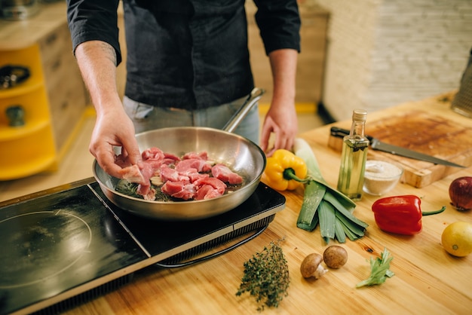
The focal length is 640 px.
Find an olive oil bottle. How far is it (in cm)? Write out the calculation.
Location: (354, 157)
Edge pixels: (349, 197), (360, 109)
Size in the image = sqrt((360 - 349)**2 + (197 - 109)**2) = 89 px
Physical size ~ 16.1 cm
Depth = focal length * physical size / size in the image = 640 * 16.1 / 89 = 115.8 cm
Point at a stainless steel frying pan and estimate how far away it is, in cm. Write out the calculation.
Location: (195, 142)
Edge pixels: (109, 200), (257, 145)
Size in the image = sqrt((257 - 109)**2 + (200 - 145)**2) = 158 px
Physical size ~ 29.5 cm
Depth = focal length * physical size / size in the image = 640 * 29.5 / 158 = 119.5 cm
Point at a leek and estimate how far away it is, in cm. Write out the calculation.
Location: (325, 203)
Edge pixels: (294, 142), (344, 242)
Size in the image = sqrt((344 - 294)**2 + (242 - 142)**2) = 112 px
Physical size ~ 19.7 cm
Depth = focal length * physical size / size in the image = 640 * 19.7 / 112 = 112.6 cm
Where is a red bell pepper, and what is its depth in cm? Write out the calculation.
Location: (400, 214)
Edge pixels: (373, 212), (443, 210)
Size in the image = sqrt((443 - 373)**2 + (212 - 210)**2) = 70 px
Physical size ~ 11.9 cm
Depth = focal length * physical size / size in the image = 640 * 11.9 / 70 = 108.8 cm
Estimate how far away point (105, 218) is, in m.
1.008
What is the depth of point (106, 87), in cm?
108.9
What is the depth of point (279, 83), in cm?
139.8
